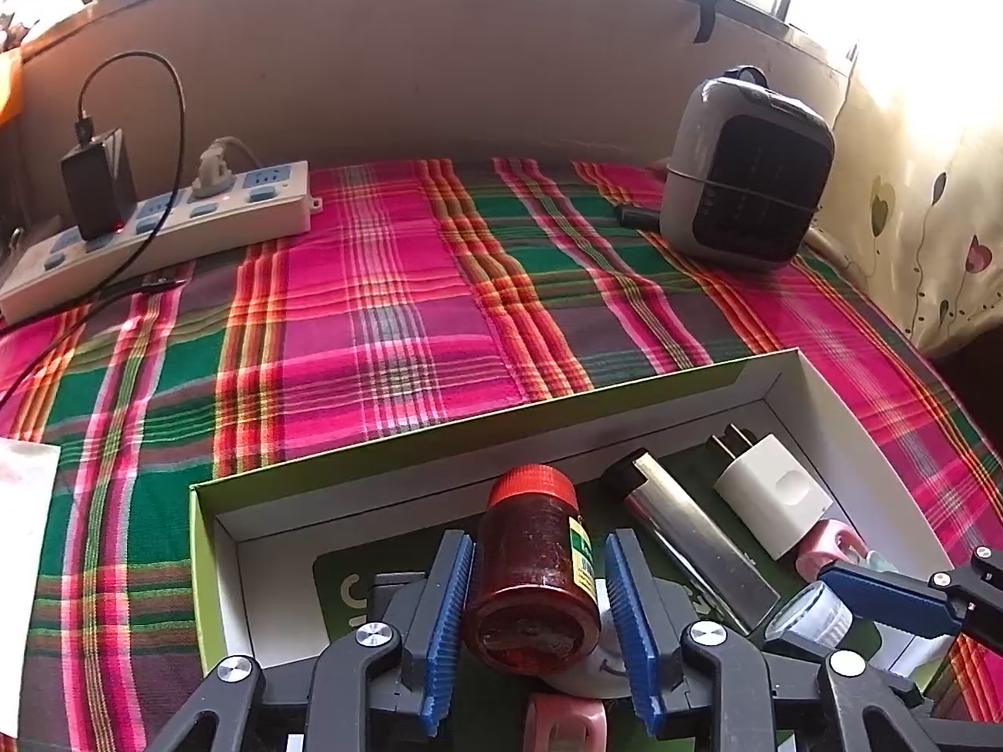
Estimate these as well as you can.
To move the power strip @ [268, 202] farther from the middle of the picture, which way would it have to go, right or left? left
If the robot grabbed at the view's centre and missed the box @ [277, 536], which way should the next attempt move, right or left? left
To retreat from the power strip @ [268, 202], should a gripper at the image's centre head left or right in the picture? right
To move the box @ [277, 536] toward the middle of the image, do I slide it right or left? right
